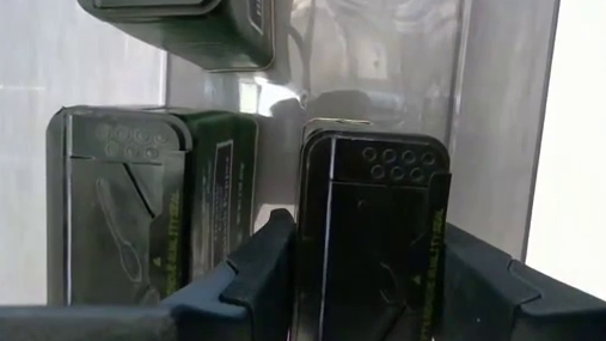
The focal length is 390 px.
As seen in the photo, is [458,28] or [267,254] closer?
[267,254]

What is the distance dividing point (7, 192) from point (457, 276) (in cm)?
17.8

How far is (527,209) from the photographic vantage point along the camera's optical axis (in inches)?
6.21

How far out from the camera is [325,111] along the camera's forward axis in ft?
0.505

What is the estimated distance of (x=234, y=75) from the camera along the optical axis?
15.4cm

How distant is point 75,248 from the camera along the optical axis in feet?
0.242

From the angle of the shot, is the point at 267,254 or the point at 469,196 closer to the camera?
the point at 267,254

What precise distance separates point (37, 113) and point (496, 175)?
0.190m

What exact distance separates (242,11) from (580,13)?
0.466ft

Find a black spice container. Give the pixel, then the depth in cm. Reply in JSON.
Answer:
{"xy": [372, 242], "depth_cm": 7.4}

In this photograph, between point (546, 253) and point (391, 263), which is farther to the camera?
point (546, 253)

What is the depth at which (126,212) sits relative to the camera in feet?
0.238

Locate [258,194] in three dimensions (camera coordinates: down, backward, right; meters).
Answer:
(0.010, -0.160, -0.018)

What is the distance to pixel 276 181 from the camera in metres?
0.159

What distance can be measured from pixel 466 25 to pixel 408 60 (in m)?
0.026

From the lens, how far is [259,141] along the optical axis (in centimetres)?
15.7

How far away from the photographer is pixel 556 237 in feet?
0.520

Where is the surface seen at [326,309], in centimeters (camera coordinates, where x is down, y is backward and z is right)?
(2.7, -7.6, 0.5)
